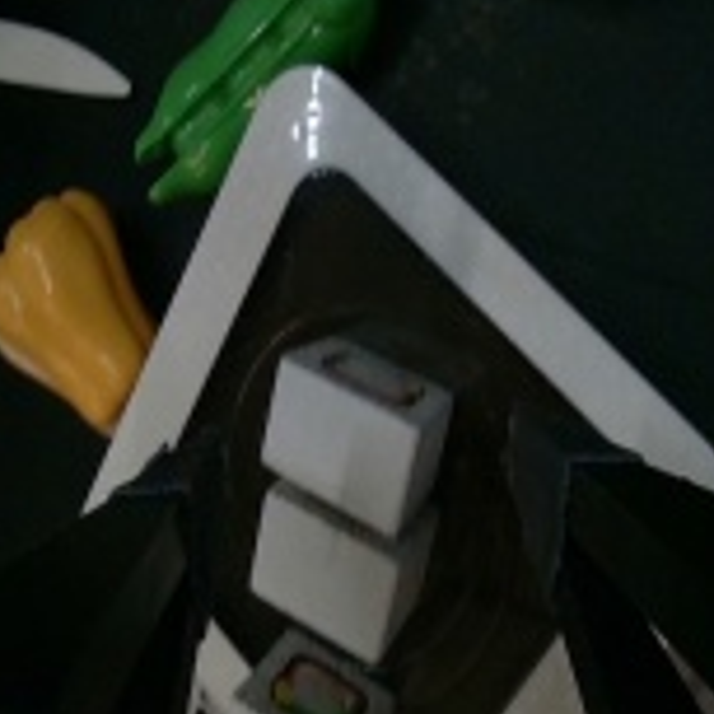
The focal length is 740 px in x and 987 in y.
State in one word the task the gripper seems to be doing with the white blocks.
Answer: Grasping
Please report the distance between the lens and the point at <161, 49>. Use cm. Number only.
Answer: 27.3
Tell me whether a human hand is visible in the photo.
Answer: No, none is visible.
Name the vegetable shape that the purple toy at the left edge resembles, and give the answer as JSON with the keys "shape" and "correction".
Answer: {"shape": "bell pepper", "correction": "The toy at the left edge is yellow-orange, not purple."}
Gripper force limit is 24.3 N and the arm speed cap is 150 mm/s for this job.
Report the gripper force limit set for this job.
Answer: 24.3 N
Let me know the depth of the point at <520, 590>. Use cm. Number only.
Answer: 21.4
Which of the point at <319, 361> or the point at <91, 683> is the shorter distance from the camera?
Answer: point at <91, 683>
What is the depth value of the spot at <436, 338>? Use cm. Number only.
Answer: 21.6
